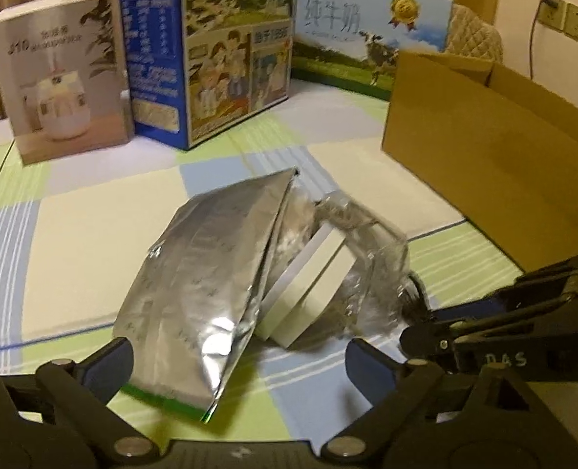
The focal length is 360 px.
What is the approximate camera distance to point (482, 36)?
74.4 cm

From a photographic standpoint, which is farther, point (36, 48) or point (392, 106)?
point (392, 106)

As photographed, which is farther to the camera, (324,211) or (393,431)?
(324,211)

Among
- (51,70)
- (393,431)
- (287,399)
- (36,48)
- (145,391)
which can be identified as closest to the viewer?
(393,431)

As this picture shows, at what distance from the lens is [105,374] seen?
0.103 metres

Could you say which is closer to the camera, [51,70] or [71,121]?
[51,70]

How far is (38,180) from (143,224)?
16.0 cm

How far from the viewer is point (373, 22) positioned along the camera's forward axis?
506 millimetres

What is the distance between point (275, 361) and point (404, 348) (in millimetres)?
83

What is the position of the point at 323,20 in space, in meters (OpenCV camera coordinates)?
(0.067, -0.357, 0.534)

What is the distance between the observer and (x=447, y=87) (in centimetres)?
31.5

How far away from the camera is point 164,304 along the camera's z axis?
18.8 cm

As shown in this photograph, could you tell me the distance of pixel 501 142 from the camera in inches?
11.08

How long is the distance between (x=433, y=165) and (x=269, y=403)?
11.70 inches

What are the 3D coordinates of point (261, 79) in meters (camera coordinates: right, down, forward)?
(-0.032, -0.205, 0.450)

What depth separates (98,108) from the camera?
0.348 metres

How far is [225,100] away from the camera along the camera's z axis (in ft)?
1.325

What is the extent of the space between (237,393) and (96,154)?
322 mm

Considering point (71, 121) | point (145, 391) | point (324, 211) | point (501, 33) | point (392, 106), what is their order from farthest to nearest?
1. point (501, 33)
2. point (392, 106)
3. point (71, 121)
4. point (324, 211)
5. point (145, 391)

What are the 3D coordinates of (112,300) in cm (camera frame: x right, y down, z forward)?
(-12.1, 4.5, 22.8)

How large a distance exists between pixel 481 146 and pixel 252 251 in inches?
9.62

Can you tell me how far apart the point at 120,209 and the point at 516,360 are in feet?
1.027

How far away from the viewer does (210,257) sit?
0.203 metres
